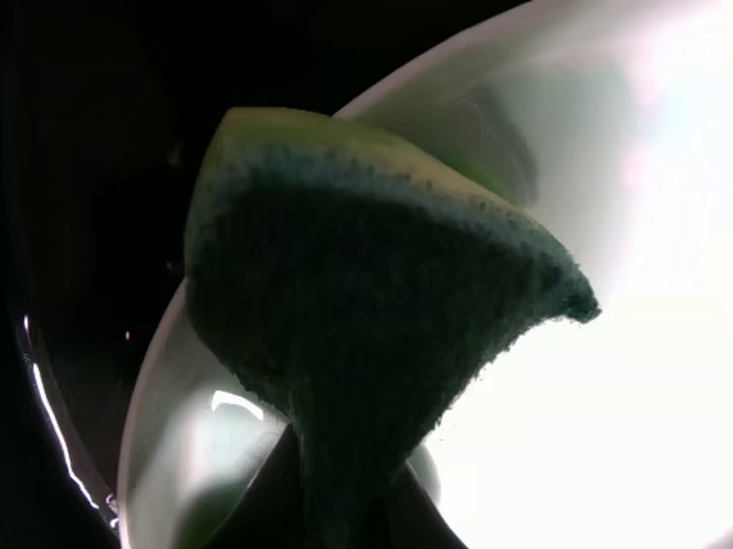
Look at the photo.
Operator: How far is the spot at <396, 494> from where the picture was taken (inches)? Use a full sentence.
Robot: The estimated depth of the spot at <396, 494> from the camera is 2.6 in.
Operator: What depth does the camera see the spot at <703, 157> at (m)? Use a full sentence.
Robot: The spot at <703, 157> has a depth from the camera of 0.095 m.
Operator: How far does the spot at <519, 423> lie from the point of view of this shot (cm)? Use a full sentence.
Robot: Looking through the camera, the spot at <519, 423> is about 11.3 cm away.
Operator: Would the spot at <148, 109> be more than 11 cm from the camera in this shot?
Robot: no
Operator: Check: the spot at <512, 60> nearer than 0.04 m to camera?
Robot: no
